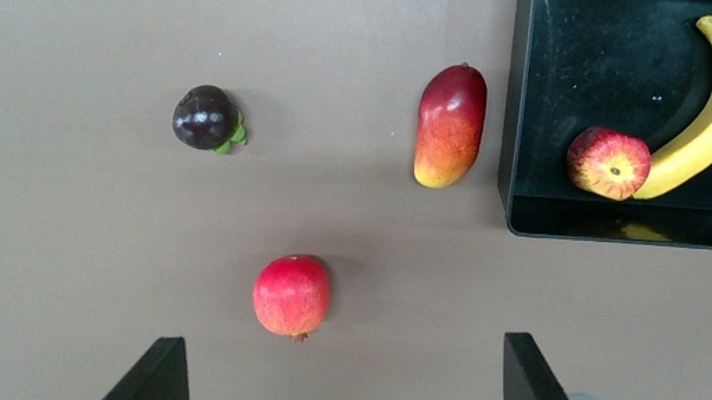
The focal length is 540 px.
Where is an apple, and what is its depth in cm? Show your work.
Pixel: (607, 159)
Opposite edges: (569, 150), (648, 176)
Apparent size = √((648 - 569)² + (176 - 150)²) = 83 px
Actual size ≈ 7.3 cm
Distance = focal length × actual size / apparent size = 540 × 7.3 / 83 = 47.5 cm
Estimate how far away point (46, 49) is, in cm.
54.3
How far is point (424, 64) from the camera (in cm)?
53.6
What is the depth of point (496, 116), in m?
0.545
